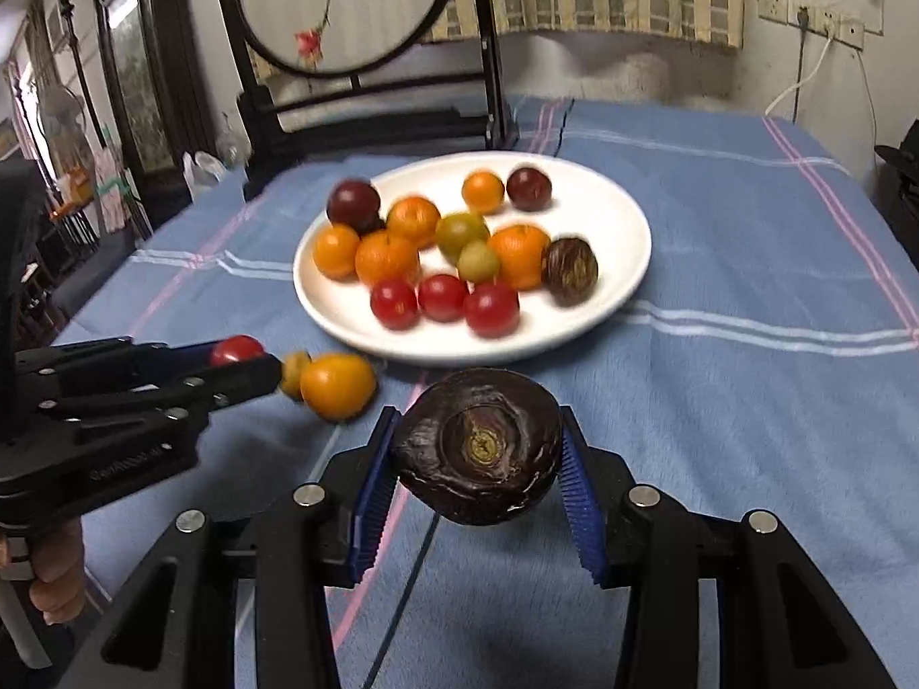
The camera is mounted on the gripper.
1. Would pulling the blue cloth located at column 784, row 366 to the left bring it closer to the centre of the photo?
yes
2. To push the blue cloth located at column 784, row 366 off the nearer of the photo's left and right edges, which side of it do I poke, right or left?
left
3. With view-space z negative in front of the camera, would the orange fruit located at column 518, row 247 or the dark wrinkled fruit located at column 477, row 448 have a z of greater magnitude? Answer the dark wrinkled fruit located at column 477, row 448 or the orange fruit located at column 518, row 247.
the orange fruit
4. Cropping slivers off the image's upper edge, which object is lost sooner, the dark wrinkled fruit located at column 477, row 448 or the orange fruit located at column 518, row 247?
the orange fruit
